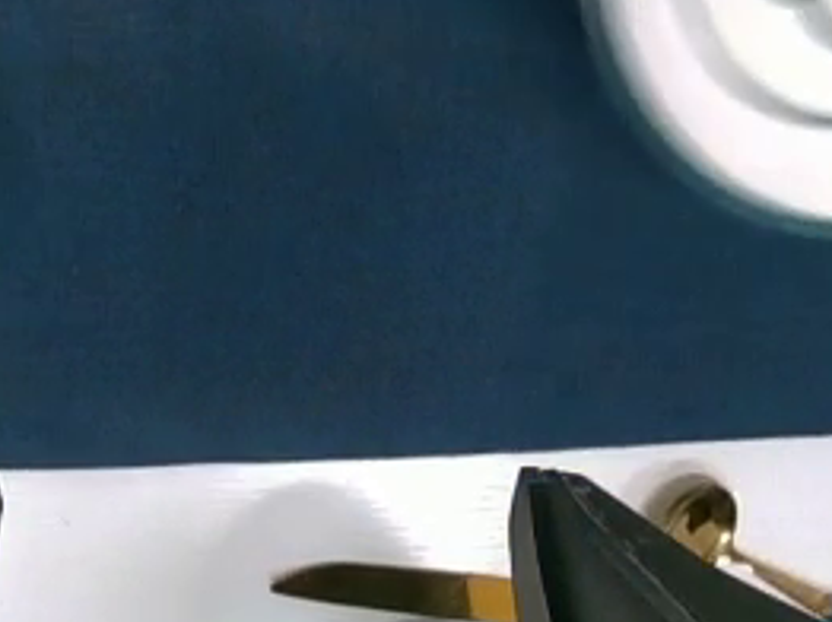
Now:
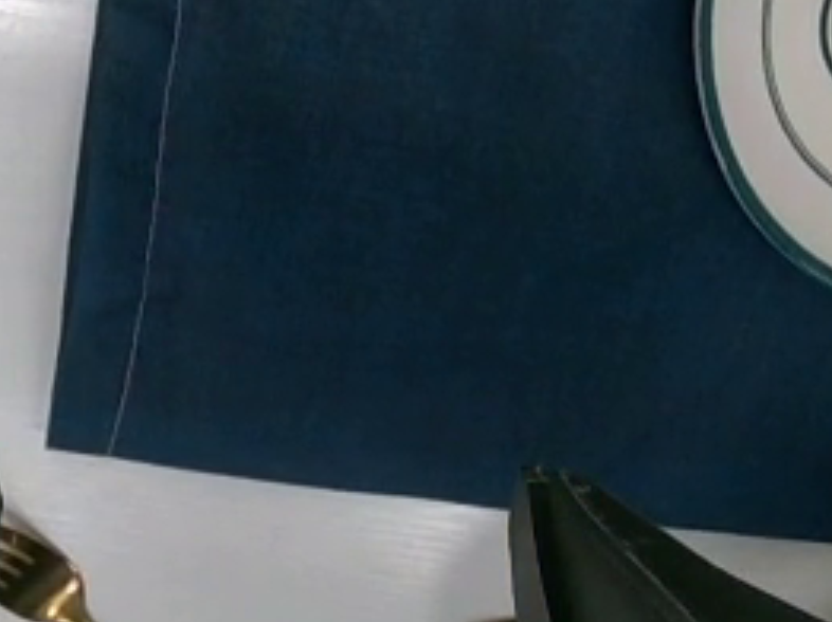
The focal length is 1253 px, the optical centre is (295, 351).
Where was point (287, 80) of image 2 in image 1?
[1, 73]
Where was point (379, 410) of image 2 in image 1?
[147, 385]
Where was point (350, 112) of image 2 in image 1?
[70, 96]
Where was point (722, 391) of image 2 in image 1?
[476, 319]
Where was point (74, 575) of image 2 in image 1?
out of view
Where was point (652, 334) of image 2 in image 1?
[400, 274]
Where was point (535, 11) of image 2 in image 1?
out of view
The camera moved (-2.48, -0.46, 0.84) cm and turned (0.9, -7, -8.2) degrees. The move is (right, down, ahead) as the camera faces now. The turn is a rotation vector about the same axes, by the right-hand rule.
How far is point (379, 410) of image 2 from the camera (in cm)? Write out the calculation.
Same point in image 1: (147, 385)
Lens distortion: small
Corrected for the turn = (147, 385) rotated by (-0.9, 7, 8.2) degrees = (296, 394)
Disparity in x = 296 − 379 = -83 px
Pixels from centre = 296 − 295 = 1 px
Depth = (focal length × move right − pixels from centre × move ahead) ÷ disparity = (1253 × (-2.48) − 1 × 0.84) ÷ (-83) = (-3107.44 − 0.84) ÷ (-83) = -3108.28 ÷ (-83) = 37.4 cm
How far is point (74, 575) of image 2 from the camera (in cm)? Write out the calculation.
Same point in image 1: out of view, so can't triangulate
Depth by eye ≈ 37.3 cm
